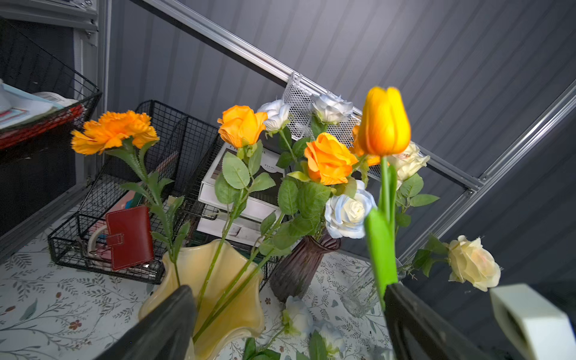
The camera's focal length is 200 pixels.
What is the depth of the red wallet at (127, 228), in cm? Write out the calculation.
Physical span ≈ 10.3 cm
Edge pixels: (124, 209), (134, 264)
Span in pixels = √((134 − 124)² + (264 − 209)²) = 56 px
Depth = focal length × physical span / span in pixels = 200 × 10.3 / 56 = 36.8 cm
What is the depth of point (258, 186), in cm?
30.9
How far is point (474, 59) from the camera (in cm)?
53.0
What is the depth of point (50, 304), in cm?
34.1
